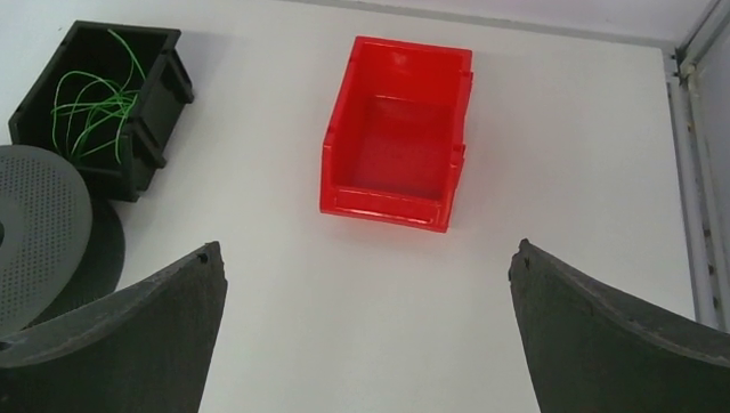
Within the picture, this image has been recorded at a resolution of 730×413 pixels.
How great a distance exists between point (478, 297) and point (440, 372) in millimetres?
75

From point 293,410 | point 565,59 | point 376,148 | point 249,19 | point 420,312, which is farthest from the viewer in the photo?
point 249,19

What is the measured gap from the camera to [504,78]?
0.571 metres

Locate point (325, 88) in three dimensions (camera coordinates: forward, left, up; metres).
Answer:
(0.570, 0.046, 0.137)

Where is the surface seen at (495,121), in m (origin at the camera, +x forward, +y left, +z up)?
(0.540, -0.145, 0.094)

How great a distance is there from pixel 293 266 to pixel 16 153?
0.900 ft

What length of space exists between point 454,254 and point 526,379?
12.3 centimetres

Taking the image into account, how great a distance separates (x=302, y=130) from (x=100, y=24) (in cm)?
24.0

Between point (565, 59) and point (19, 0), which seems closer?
point (565, 59)

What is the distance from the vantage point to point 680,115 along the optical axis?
54.5cm

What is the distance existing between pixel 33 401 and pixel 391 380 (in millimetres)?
372

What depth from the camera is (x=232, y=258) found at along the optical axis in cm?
46.8

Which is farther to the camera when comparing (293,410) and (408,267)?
(408,267)

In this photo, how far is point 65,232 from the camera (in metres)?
0.413

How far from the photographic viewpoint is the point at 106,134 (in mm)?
521

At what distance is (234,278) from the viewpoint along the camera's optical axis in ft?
1.505

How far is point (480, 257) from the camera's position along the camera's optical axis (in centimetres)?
46.2

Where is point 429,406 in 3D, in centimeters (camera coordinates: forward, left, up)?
(39.9, -5.2, -16.2)

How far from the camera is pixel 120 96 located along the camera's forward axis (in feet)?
1.733

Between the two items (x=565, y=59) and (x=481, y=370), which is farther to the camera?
(x=565, y=59)

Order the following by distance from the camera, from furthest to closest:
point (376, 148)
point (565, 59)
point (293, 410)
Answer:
point (565, 59), point (376, 148), point (293, 410)

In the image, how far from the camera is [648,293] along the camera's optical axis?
1.442 ft

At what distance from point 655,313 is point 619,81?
0.555 m
